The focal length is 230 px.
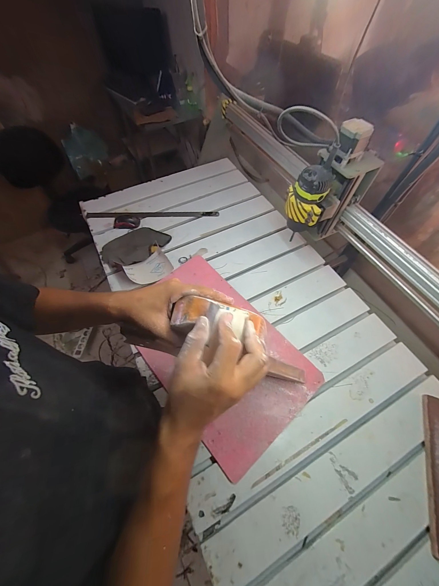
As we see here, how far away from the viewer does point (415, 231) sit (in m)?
0.848

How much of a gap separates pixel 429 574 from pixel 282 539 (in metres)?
0.275

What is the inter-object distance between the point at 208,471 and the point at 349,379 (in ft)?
1.377

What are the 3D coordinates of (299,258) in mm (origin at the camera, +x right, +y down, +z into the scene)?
(282, -120, 804)

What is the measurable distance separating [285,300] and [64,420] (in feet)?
2.029

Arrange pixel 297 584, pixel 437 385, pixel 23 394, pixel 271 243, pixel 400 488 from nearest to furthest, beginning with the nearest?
pixel 23 394
pixel 297 584
pixel 400 488
pixel 437 385
pixel 271 243

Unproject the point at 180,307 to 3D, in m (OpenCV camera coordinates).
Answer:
(-0.052, 0.020, 0.306)

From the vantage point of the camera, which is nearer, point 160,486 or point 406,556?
point 160,486

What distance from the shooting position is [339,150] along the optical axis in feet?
1.648

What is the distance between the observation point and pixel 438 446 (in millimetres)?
517

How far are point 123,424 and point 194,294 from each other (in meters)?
0.232

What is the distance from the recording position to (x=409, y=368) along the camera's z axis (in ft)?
2.021

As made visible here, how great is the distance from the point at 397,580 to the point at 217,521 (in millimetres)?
346

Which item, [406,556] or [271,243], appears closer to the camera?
[406,556]

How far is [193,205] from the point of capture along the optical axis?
927 mm

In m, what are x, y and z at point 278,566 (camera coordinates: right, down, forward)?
(0.113, 0.528, 0.441)

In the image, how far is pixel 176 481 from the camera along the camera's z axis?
0.254 meters

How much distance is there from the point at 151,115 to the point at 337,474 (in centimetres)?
180.2

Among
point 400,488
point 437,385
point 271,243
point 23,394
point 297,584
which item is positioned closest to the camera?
point 23,394

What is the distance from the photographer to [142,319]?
0.312m

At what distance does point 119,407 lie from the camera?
35.8 cm

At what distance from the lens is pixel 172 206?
3.037ft

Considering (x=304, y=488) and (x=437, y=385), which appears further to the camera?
(x=437, y=385)
